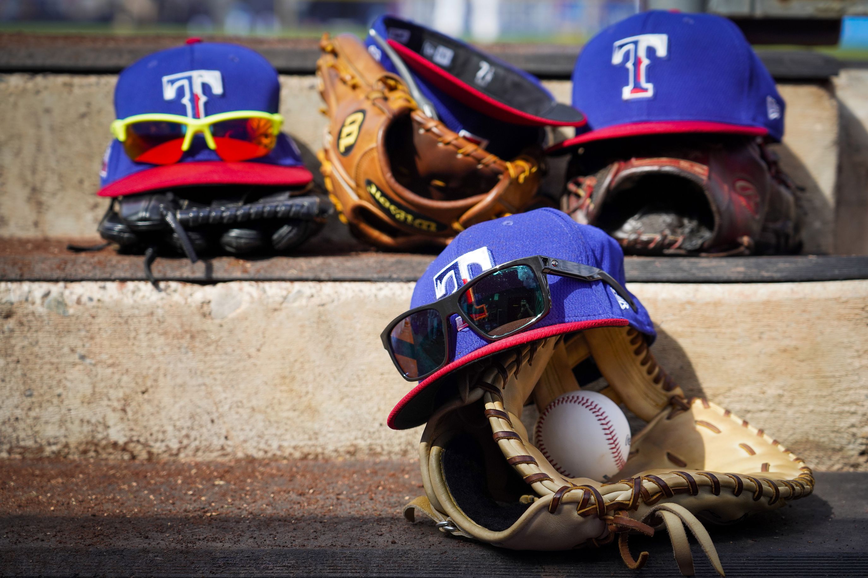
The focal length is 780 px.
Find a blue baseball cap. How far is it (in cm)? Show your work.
Pixel: (564, 291)
Opposite edges: (387, 422), (614, 239)
Apparent size = √((614 - 387)² + (422 - 239)²) = 292 px
Physical size ≈ 21.1 cm
Depth = focal length × physical size / apparent size = 780 × 21.1 / 292 = 56.4 cm
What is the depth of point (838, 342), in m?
0.694
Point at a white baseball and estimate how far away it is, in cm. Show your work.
Pixel: (583, 436)
Opposite edges: (540, 414), (627, 456)
Apparent size = √((627 - 540)² + (456 - 414)²) = 97 px
Physical size ≈ 7.3 cm
Depth = focal length × physical size / apparent size = 780 × 7.3 / 97 = 58.7 cm
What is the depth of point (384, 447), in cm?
71.3
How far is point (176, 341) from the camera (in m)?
0.714
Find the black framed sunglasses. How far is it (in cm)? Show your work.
Pixel: (483, 311)
Opposite edges: (389, 350), (601, 269)
Apparent size = √((601 - 389)² + (350 - 269)²) = 227 px
Physical size ≈ 15.6 cm
Depth = focal length × physical size / apparent size = 780 × 15.6 / 227 = 53.6 cm
